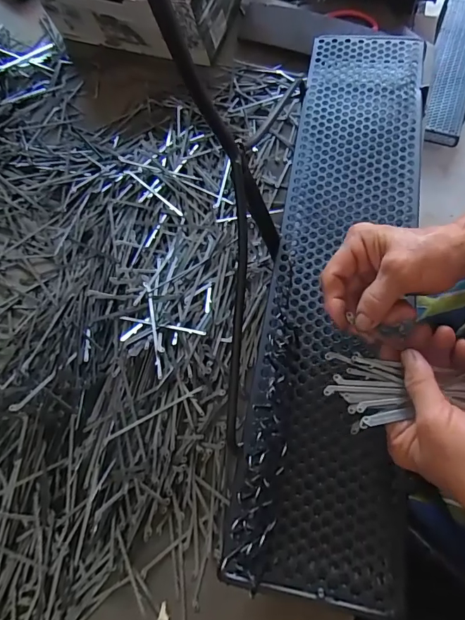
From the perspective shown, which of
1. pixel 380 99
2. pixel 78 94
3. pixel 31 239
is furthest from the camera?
pixel 78 94

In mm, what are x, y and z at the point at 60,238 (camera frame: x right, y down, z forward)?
(-217, -99, 547)

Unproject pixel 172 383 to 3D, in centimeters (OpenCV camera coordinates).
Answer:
(-5.7, 7.1, 45.0)

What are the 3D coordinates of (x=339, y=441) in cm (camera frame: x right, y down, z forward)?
(9.4, 10.7, 35.4)

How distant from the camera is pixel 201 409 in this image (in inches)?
17.39

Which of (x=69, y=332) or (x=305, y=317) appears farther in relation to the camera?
(x=69, y=332)

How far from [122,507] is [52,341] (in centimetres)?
19.5

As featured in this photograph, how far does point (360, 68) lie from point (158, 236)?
12.96 inches

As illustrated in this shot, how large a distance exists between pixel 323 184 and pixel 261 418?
9.89 inches

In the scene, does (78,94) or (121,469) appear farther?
(78,94)

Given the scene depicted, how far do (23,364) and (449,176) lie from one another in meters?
1.056

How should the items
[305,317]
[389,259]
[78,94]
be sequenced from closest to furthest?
[389,259] < [305,317] < [78,94]

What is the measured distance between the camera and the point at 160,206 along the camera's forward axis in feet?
1.709

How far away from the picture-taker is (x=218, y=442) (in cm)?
45.1

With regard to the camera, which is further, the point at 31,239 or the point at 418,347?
the point at 31,239

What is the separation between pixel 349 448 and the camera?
1.150ft

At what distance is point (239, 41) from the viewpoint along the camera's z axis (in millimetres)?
581

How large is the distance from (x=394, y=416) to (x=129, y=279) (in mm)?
323

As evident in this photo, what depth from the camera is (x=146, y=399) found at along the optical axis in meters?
0.443

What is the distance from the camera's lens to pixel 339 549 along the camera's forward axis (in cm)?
34.0

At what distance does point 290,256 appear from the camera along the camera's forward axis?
0.415 m

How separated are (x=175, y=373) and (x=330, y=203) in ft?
0.796

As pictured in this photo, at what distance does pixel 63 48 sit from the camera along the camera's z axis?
658 mm
